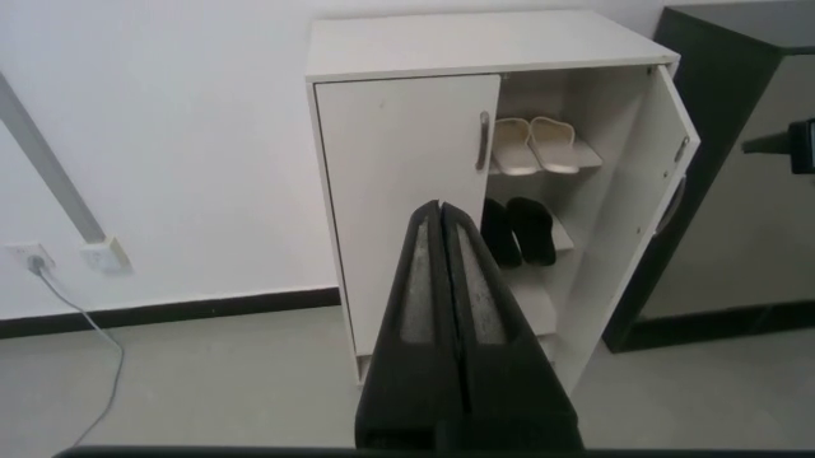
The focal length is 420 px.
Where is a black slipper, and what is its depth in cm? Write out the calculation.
Pixel: (530, 218)
Opposite edges: (517, 236), (551, 225)
Apparent size = √((551 - 517)² + (236 - 225)²) = 36 px
Real size ≈ 9.2 cm
Distance = focal length · real size / apparent size = 420 · 9.2 / 36 = 107.3 cm
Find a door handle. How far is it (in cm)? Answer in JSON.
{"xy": [485, 115], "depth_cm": 66.0}
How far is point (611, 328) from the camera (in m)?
1.221
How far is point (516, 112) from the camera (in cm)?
102.2
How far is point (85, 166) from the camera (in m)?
0.972
